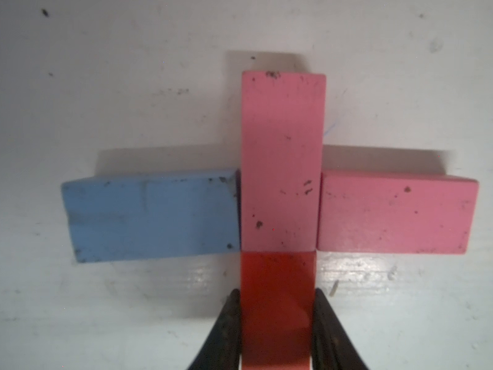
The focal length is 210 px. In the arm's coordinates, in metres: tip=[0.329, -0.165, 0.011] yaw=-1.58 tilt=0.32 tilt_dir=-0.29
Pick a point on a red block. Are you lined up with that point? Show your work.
Red block: pixel (277, 308)
Going straight down, the gripper lands at: (275, 298)
Error right in the picture ≈ -0.001 m
Error up in the picture ≈ 0.009 m (measured in the arm's xy plane; from this camera angle, the point appears below the landing spot)
Picture right, in the arm's axes = (cos(yaw), sin(yaw)) = (cos(-1.58), sin(-1.58)) = (-0.009, -1.000)
Picture up, in the arm's axes = (-sin(yaw), cos(yaw)) = (1.000, -0.009)
Move = error right × picture right + error up × picture up = -0.001 × (-0.009, -1.000) + 0.009 × (1.000, -0.009) = (0.009, 0.001) m
Goal = tip + move = (0.329, -0.165) + (0.009, 0.001) = (0.338, -0.164) m
Distance to move = √(0.009² + 0.001²) = 0.009 m
Lined up (within 0.02 m)? 0.009 < 0.02, so yes
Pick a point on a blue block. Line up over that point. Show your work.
Blue block: pixel (150, 218)
Going straight down, the gripper lands at: (275, 298)
Error right in the picture ≈ -0.045 m
Error up in the picture ≈ 0.042 m
Picture right, in the arm's axes = (cos(yaw), sin(yaw)) = (cos(-1.58), sin(-1.58)) = (-0.009, -1.000)
Picture up, in the arm's axes = (-sin(yaw), cos(yaw)) = (1.000, -0.009)
Move = error right × picture right + error up × picture up = -0.045 × (-0.009, -1.000) + 0.042 × (1.000, -0.009) = (0.042, 0.045) m
Goal = tip + move = (0.329, -0.165) + (0.042, 0.045) = (0.371, -0.120) m
Distance to move = √(0.042² + 0.045²) = 0.062 m
Lined up already (within 0.02 m)? 0.062 ≥ 0.02, so no
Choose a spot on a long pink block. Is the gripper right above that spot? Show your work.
Long pink block: pixel (282, 153)
Going straight down, the gripper lands at: (275, 298)
Error right in the picture ≈ 0.001 m
Error up in the picture ≈ 0.062 m
Picture right, in the arm's axes = (cos(yaw), sin(yaw)) = (cos(-1.58), sin(-1.58)) = (-0.009, -1.000)
Picture up, in the arm's axes = (-sin(yaw), cos(yaw)) = (1.000, -0.009)
Move = error right × picture right + error up × picture up = 0.001 × (-0.009, -1.000) + 0.062 × (1.000, -0.009) = (0.062, -0.002) m
Goal = tip + move = (0.329, -0.165) + (0.062, -0.002) = (0.391, -0.167) m
Distance to move = √(0.062² + (-0.002)²) = 0.062 m
Lined up (within 0.02 m)? 0.062 ≥ 0.02, so no
